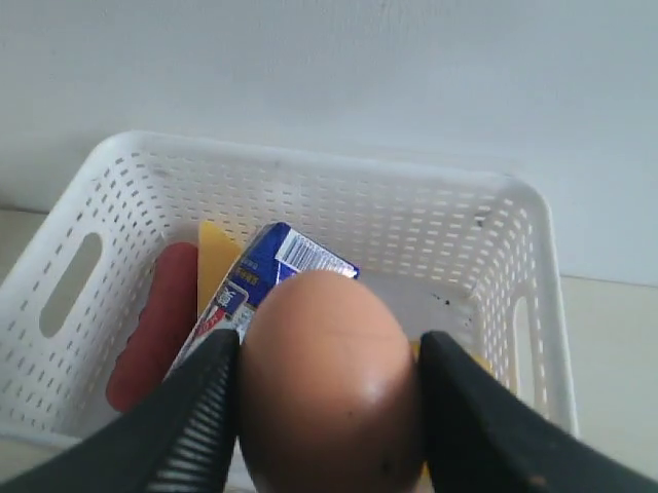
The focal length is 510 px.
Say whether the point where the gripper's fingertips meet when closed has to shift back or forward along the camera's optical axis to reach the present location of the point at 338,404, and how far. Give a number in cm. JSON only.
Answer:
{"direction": "back", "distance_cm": 2.8}

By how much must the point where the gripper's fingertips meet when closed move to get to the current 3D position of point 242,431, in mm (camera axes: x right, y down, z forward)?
(-19, 8, -16)

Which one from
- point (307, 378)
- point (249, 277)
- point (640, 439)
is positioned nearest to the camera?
point (307, 378)

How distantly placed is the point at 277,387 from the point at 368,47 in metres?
0.154

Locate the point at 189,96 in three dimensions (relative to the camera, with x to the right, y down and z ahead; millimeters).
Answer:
(-65, -62, 243)

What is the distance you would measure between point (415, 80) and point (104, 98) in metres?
0.153

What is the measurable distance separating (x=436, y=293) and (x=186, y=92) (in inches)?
6.74

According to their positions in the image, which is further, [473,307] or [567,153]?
[473,307]

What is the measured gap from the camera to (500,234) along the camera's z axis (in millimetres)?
244

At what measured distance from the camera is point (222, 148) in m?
0.248

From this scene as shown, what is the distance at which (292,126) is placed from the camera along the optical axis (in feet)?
0.808

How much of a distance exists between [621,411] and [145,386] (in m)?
0.232

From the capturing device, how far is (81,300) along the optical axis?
24.5 cm

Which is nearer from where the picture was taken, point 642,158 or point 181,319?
point 642,158

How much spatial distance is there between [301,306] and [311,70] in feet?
0.464

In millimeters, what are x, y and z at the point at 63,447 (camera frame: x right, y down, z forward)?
(-86, 72, 166)

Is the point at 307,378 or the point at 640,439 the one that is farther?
the point at 640,439

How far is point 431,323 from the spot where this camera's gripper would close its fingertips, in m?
0.169

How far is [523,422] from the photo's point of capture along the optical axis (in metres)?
0.079

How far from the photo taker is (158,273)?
0.276 metres

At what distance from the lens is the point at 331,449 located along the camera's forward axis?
9.0 centimetres

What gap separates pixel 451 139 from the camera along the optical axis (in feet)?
0.775

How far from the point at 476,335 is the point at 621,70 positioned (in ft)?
0.473

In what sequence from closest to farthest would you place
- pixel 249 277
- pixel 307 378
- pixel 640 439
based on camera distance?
pixel 307 378, pixel 249 277, pixel 640 439

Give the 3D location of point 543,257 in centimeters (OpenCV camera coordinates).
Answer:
(8.8, 1.3, 20.7)

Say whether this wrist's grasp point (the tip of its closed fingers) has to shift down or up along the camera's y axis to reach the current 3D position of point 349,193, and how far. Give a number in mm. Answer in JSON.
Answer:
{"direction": "up", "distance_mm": 50}

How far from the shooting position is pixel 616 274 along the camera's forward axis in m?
0.294
